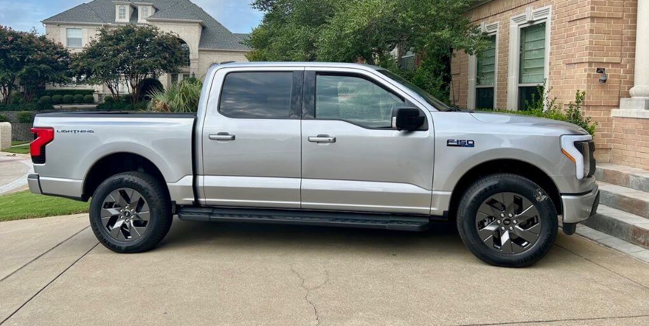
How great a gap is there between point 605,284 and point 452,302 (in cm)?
150

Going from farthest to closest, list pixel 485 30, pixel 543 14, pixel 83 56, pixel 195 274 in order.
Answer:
pixel 83 56 > pixel 485 30 > pixel 543 14 > pixel 195 274

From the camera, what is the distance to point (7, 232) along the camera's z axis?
7344 millimetres

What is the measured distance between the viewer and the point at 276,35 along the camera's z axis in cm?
1844

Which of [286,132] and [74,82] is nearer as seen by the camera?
[286,132]

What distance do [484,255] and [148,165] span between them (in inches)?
146

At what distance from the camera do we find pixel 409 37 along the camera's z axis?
11.1 m

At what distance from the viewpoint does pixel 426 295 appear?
4.48 metres

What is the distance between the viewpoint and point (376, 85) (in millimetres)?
5504

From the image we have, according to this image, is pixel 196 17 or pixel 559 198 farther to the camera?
pixel 196 17

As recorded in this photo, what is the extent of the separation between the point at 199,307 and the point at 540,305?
2.69 metres

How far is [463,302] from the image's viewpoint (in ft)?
14.1

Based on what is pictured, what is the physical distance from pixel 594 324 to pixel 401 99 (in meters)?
2.66

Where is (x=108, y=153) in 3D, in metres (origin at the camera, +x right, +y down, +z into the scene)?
(-2.31, -0.11, 5.74)

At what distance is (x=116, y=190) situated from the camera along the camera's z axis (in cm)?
572

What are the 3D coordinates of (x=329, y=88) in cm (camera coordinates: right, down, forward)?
(5, -77, 560)

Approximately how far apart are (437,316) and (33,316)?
122 inches

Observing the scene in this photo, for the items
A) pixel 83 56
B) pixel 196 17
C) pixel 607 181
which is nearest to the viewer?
pixel 607 181

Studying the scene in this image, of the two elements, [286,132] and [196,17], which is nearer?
[286,132]

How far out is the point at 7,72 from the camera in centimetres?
4222

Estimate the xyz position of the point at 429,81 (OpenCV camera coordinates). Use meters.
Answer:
(2.26, -1.74, 11.52)

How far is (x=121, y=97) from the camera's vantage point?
1842 inches

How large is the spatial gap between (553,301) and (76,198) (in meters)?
4.91
